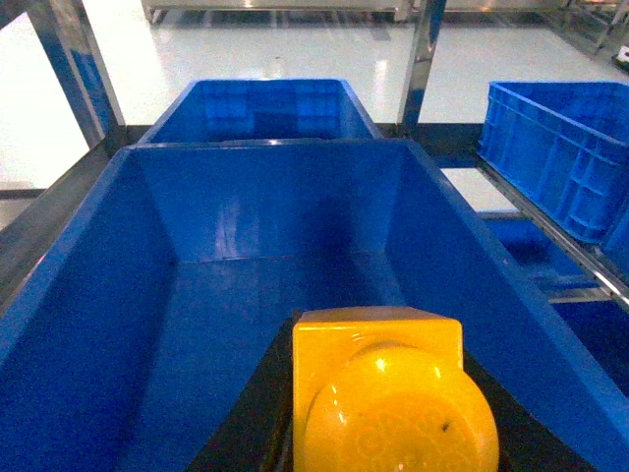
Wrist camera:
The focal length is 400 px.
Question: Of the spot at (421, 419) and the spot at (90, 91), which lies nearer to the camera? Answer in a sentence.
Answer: The nearer one is the spot at (421, 419).

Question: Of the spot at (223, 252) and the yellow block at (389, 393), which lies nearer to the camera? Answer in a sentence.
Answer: The nearer one is the yellow block at (389, 393).

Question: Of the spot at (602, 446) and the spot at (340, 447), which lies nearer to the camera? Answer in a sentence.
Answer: The nearer one is the spot at (340, 447).

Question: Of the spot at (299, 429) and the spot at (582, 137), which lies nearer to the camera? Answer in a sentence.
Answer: The nearer one is the spot at (299, 429).

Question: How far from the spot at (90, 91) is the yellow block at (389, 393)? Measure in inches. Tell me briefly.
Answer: Looks like 37.0 in.

